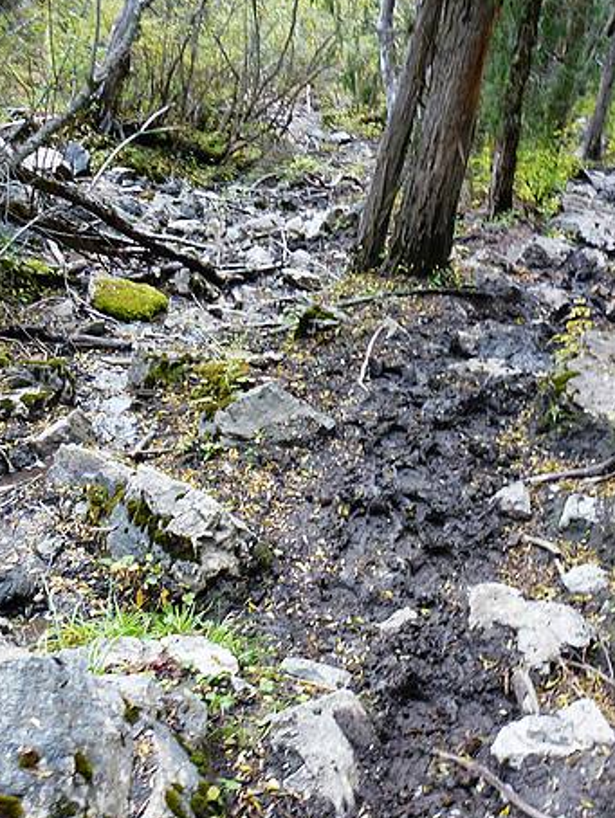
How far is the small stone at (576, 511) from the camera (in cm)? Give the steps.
Edge pixels: (559, 520), (598, 520)
Actual size: about 22.0 cm
Size in the image = 598 - 559 = 39 px
Focal length: about 760 px
Distance from the camera = focal length * actual size / size in the image = 760 * 22.0 / 39 = 428.7 cm
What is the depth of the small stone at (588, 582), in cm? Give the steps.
Edge pixels: (560, 579), (609, 579)
Actual size: about 24.5 cm
Size in the image = 609 - 560 = 49 px
Distance from the camera = focal length * actual size / size in the image = 760 * 24.5 / 49 = 380.0 cm
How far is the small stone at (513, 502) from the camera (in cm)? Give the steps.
Edge pixels: (519, 480), (519, 519)
Actual size: about 23.2 cm
Size in the image = 519 - 480 = 39 px
Distance from the camera = focal length * actual size / size in the image = 760 * 23.2 / 39 = 452.1 cm
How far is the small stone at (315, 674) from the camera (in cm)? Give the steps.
Edge pixels: (280, 664), (349, 685)
Actual size: about 30.1 cm
Size in the image = sqrt((349 - 280)^2 + (685 - 664)^2) = 72 px
Distance from the camera = focal length * actual size / size in the image = 760 * 30.1 / 72 = 317.7 cm
